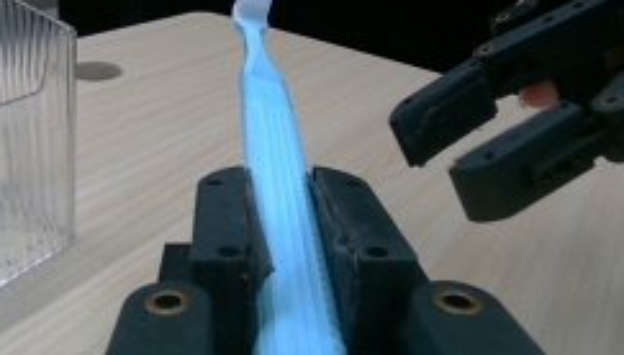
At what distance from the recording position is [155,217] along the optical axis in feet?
0.956

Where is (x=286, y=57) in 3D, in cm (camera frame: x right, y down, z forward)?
(-2.7, -11.9, 55.6)

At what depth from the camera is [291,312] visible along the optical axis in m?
0.080

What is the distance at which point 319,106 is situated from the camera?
0.457m

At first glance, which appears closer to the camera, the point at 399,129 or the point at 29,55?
the point at 399,129

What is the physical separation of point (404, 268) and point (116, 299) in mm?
188

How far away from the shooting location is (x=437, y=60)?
1113mm

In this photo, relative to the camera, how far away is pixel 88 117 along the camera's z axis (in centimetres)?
38.2

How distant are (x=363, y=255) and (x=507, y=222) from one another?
0.942 feet

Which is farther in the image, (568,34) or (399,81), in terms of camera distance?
(399,81)

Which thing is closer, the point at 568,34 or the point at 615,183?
the point at 568,34

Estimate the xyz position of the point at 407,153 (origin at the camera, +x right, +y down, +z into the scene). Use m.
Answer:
(0.034, -0.009, 0.213)

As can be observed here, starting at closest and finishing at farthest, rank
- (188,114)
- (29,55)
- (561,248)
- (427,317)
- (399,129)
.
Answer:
(427,317) < (399,129) < (29,55) < (561,248) < (188,114)

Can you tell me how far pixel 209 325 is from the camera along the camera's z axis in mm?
66

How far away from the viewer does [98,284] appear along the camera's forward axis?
0.240 metres

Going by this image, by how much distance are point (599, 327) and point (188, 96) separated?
31.5 centimetres

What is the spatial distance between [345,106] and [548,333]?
0.826 feet

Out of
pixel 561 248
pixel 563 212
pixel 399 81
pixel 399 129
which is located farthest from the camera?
pixel 399 81

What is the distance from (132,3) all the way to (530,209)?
1.297 meters

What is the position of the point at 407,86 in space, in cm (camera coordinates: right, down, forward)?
(8.5, -8.4, 53.2)

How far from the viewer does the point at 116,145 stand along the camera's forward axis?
0.354 m

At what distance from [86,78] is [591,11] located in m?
0.373

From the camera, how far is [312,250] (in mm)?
92
